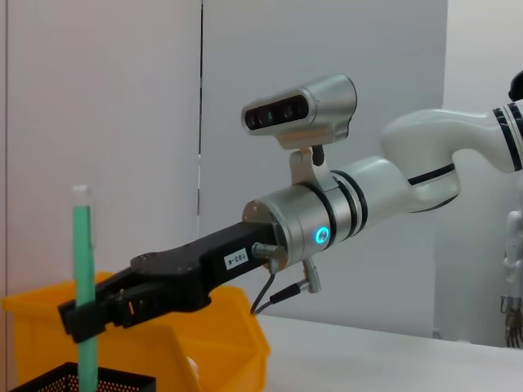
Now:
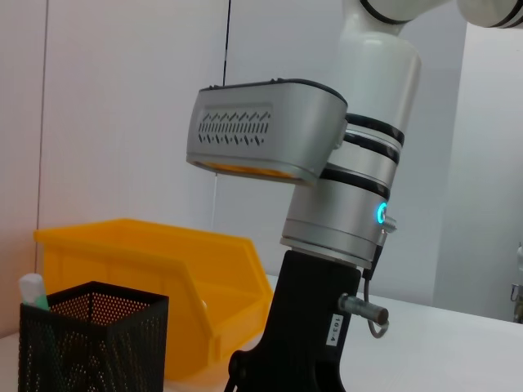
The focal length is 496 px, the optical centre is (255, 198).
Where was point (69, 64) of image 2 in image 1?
[34, 112]
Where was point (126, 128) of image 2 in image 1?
[100, 174]
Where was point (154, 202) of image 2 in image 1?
[134, 249]
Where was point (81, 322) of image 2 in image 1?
out of view
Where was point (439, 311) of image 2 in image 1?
[442, 344]
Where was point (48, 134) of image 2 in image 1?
[14, 188]
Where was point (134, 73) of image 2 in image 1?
[106, 115]
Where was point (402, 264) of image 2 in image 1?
[399, 294]
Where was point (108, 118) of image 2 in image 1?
[79, 165]
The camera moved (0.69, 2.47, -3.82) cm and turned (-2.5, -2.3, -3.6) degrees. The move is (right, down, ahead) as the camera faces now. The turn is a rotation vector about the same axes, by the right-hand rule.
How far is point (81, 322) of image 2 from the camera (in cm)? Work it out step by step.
Match in image 1: out of view, so can't triangulate
Estimated depth ≈ 31.5 cm
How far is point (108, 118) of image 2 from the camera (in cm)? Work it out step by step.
Match in image 1: (79, 165)
Lens distortion: small
Corrected for the turn = (79, 165) rotated by (2.5, 2.3, 3.6) degrees = (103, 133)
Disparity in y = 133 - 118 = 15 px
Pixels from centre = 133 - 198 = -65 px
Depth = (focal length * move down - pixels from centre * move ahead) / disparity = (496 * 2.47 - (-65) * (-3.82)) / 15 = (1225.12 - 248.3) / 15 = 976.82 / 15 = 65.1 cm
